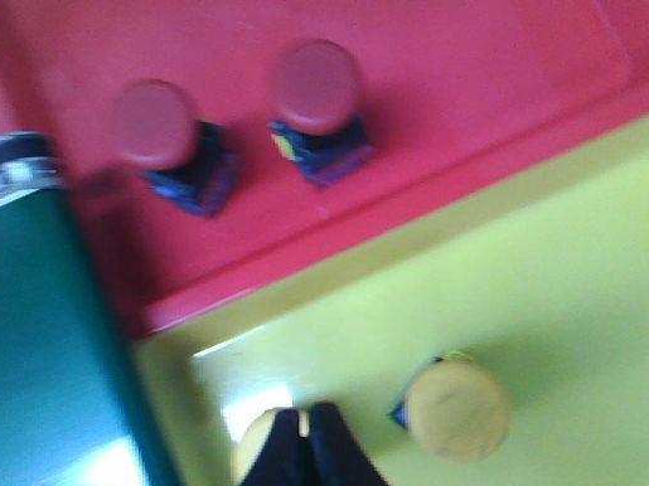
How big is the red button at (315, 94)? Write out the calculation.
Real span: about 3.8 cm
Edge pixels: (315, 40), (315, 134)
Span in the image = 134 - 40 = 94 px
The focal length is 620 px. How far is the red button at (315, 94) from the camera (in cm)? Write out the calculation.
Depth = focal length * real span / span in the image = 620 * 3.8 / 94 = 25.1 cm
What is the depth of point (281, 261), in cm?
28.9
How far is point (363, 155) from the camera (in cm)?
31.0
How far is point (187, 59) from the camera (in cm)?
33.9
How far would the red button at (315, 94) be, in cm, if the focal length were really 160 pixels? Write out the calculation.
Depth = focal length * real span / span in the image = 160 * 3.8 / 94 = 6.5 cm
